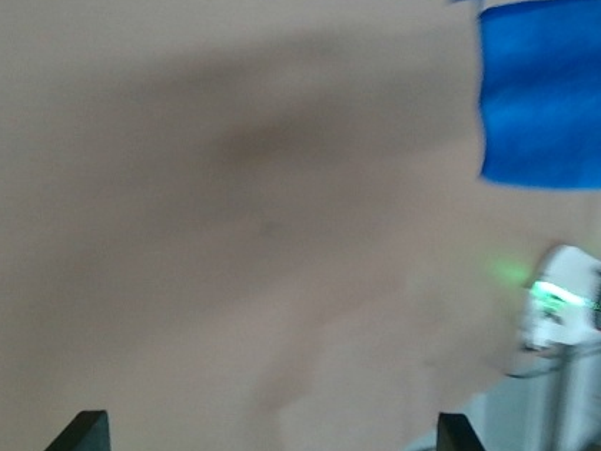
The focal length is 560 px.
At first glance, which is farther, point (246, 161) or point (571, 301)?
point (571, 301)

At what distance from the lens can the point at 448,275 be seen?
3.112 feet

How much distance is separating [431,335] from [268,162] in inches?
18.77

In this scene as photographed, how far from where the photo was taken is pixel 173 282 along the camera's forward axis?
657mm

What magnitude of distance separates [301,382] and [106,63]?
515 mm

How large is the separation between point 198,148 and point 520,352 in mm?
869

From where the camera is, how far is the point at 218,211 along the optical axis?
2.181ft

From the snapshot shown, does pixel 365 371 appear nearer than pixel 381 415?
Yes

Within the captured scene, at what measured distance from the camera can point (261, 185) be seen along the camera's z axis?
0.688 meters

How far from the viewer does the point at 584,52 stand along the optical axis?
0.417 metres

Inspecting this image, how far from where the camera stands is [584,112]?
418 millimetres

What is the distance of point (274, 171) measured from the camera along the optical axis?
2.271ft

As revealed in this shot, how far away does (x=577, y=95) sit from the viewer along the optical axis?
418 mm

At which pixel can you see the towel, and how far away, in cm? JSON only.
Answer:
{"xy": [590, 86], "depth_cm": 41.5}

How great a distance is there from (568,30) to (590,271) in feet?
2.567

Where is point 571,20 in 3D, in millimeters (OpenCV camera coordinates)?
(206, -156, 419)

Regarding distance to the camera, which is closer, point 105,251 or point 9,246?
point 9,246

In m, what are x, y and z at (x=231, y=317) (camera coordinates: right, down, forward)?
(-0.090, 0.119, 0.717)
